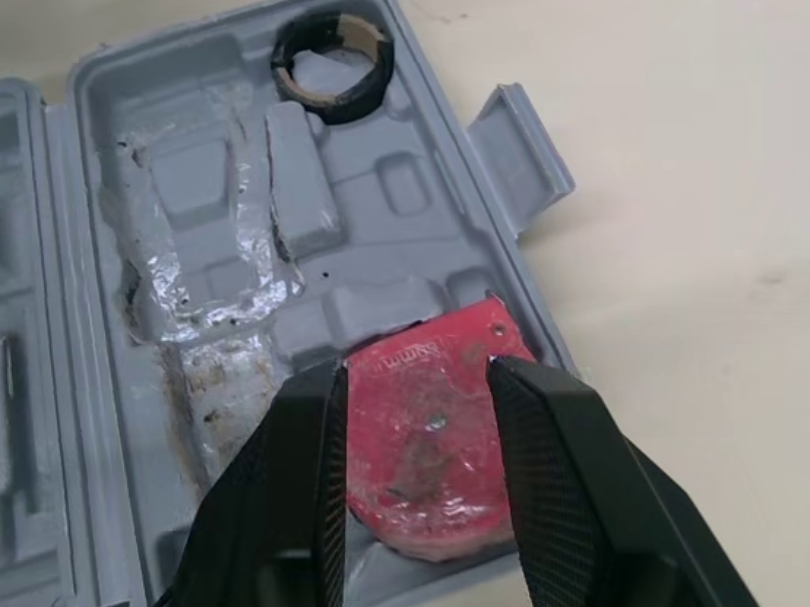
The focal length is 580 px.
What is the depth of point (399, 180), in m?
0.186
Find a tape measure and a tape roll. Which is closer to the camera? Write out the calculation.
Tape measure: at (433, 424), depth ≈ 14.5 cm
Tape roll: at (332, 108), depth ≈ 19.4 cm
Depths: 14.5 < 19.4
Closer: tape measure
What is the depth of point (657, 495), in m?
0.063
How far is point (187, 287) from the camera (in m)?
0.180
